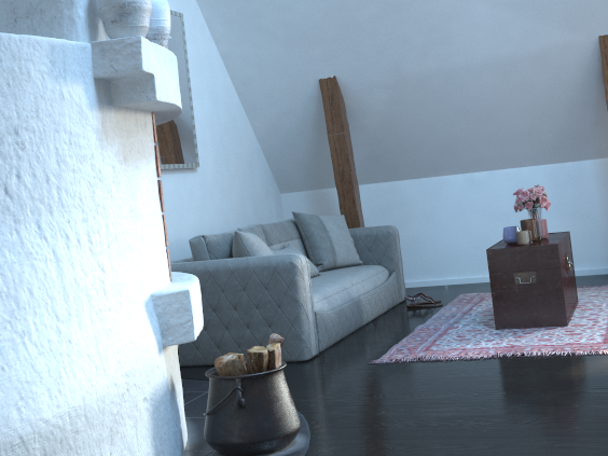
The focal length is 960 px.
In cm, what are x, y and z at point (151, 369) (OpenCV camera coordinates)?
(-55, 51, 349)

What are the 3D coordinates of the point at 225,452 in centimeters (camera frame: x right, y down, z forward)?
(-30, 85, 371)

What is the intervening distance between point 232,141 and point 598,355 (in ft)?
13.1

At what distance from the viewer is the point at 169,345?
3680 millimetres

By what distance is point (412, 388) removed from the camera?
4541 millimetres

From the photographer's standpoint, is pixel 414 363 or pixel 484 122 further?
pixel 484 122

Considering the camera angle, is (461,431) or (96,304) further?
(461,431)

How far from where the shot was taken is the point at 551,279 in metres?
5.75

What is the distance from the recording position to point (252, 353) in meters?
3.71

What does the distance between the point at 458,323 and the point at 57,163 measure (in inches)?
143

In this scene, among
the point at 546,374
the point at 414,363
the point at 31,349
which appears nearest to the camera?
the point at 31,349

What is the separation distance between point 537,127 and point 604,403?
14.0 ft

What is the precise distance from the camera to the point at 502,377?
456 centimetres

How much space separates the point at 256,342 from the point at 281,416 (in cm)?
187

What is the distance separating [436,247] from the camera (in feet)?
27.7

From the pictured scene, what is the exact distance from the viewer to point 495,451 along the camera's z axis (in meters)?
3.42

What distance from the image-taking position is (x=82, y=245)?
322cm

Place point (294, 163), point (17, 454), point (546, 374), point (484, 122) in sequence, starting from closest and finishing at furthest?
point (17, 454), point (546, 374), point (484, 122), point (294, 163)

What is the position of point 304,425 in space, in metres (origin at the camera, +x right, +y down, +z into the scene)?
(0.00, 0.83, 4.10)

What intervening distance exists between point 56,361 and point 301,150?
18.7ft

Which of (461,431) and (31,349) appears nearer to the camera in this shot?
(31,349)

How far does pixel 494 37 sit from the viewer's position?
23.9ft

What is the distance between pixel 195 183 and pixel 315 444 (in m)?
3.78
